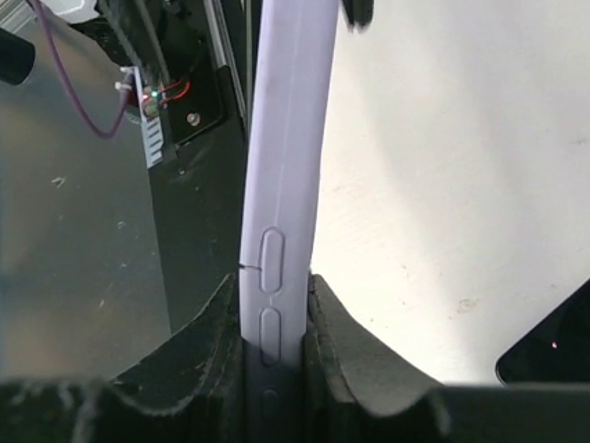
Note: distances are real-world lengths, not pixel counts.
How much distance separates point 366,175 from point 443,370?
0.17 metres

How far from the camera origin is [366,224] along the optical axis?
44.5 centimetres

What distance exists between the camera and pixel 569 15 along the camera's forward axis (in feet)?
1.30

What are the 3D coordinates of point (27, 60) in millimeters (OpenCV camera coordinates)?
(-383, -231, 755)

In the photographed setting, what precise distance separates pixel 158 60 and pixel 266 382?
0.447 feet

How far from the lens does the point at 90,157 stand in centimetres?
65.2

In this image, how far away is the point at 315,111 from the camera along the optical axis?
0.305 feet

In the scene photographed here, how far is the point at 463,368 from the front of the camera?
0.38 m

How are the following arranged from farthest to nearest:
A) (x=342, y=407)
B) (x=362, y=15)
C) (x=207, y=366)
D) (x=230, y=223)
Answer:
(x=230, y=223) > (x=362, y=15) > (x=207, y=366) > (x=342, y=407)

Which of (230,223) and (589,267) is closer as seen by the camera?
(589,267)

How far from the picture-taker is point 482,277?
38.9 centimetres

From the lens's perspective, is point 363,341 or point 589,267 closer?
point 363,341

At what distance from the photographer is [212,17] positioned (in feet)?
1.93

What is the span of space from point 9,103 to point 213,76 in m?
0.40

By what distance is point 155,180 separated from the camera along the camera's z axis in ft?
1.91

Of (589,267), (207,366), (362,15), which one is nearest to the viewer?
(207,366)

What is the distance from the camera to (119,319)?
569mm

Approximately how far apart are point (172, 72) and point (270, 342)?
0.52 m

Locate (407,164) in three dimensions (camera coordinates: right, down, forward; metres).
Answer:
(0.091, -0.046, 0.437)

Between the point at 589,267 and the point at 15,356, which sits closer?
the point at 589,267

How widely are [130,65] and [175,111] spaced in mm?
88

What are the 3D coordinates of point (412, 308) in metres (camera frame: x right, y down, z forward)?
(0.089, 0.066, 0.411)

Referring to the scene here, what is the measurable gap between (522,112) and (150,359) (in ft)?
1.25
